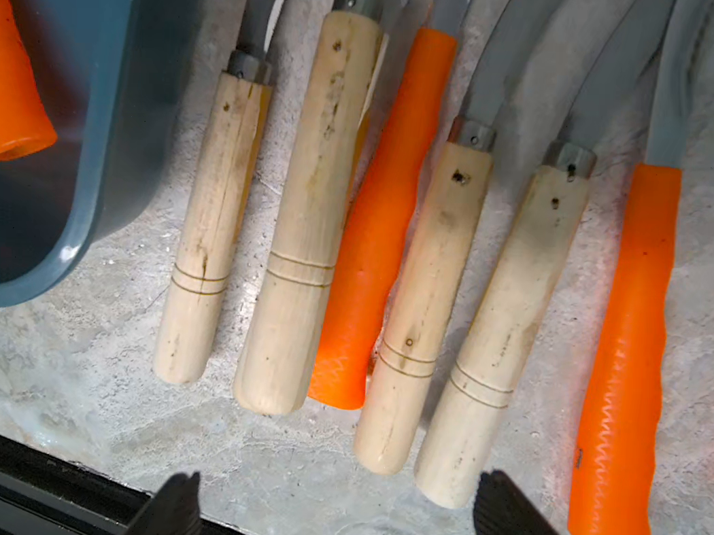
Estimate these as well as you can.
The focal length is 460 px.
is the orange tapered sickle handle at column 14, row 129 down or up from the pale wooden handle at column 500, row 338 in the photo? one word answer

up

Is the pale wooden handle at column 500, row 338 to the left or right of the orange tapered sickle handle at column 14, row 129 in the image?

right

